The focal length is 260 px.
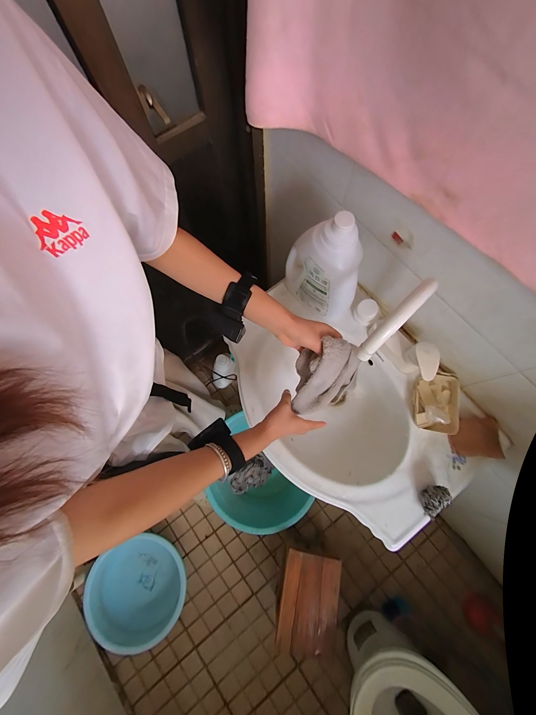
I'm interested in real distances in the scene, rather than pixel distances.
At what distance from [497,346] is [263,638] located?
55.37 inches

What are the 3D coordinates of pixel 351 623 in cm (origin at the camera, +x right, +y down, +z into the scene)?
(33.6, 107.4, 106.9)

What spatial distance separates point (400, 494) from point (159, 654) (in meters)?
1.29

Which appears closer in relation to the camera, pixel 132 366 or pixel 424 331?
pixel 132 366

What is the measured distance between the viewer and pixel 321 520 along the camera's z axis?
1177 mm

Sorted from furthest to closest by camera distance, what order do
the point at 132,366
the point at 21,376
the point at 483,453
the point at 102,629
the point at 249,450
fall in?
the point at 102,629, the point at 483,453, the point at 249,450, the point at 132,366, the point at 21,376

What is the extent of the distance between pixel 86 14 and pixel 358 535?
155.1 cm

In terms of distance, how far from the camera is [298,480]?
21.60 inches

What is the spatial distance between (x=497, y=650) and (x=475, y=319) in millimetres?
1403

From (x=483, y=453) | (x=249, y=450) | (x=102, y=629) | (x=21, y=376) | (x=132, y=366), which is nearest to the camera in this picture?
(x=21, y=376)

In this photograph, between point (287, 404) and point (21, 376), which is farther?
point (287, 404)

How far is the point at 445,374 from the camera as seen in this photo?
0.57 m

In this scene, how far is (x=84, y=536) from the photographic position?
0.794 feet

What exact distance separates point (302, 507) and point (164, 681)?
86.1 cm

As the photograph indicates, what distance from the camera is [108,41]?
14.05 inches

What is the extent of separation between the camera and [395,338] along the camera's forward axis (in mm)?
598

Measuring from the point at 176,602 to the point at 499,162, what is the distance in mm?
1526

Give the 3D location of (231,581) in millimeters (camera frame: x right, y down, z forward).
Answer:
(-158, 968, 1143)

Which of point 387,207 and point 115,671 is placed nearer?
point 387,207

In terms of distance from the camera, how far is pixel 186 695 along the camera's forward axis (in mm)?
1041

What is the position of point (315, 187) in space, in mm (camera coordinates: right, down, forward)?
(106, -384, 598)

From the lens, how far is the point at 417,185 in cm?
37.7

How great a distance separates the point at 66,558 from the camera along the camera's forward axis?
20.9cm
